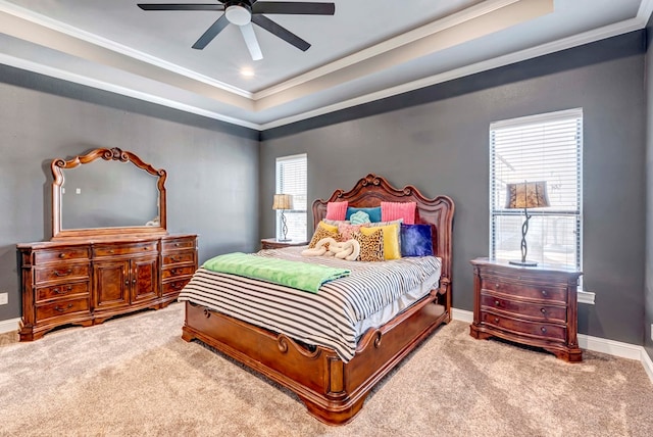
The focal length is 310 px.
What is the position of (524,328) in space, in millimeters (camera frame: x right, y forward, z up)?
(1748, 2730, -966)

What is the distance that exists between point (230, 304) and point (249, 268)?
13.1 inches

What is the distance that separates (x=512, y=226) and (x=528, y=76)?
1.52 meters

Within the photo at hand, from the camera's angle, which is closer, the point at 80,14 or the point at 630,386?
the point at 630,386

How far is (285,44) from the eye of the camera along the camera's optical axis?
11.2ft

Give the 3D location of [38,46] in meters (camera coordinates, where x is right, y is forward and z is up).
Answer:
(-2.72, 2.93, 1.62)

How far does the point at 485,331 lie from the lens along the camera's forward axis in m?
2.95

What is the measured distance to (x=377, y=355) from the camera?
85.6 inches

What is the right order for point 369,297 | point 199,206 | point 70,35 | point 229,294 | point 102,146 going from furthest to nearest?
point 199,206 → point 102,146 → point 70,35 → point 229,294 → point 369,297

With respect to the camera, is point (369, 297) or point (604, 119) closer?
point (369, 297)

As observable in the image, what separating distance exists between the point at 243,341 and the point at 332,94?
3.27 m

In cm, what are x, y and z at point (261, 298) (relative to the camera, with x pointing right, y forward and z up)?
(-48, 230, -59)

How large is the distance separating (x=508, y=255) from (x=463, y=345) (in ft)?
3.65

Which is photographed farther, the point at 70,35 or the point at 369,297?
the point at 70,35

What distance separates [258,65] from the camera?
391 cm

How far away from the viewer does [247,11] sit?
2.42 meters

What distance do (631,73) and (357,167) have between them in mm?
2875

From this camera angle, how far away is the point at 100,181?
3.87 m

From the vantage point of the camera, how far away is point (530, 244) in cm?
315

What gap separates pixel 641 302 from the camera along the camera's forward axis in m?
2.59

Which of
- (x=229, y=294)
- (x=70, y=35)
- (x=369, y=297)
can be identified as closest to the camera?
(x=369, y=297)

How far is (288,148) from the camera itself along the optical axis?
536 cm

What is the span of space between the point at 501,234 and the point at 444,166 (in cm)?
98
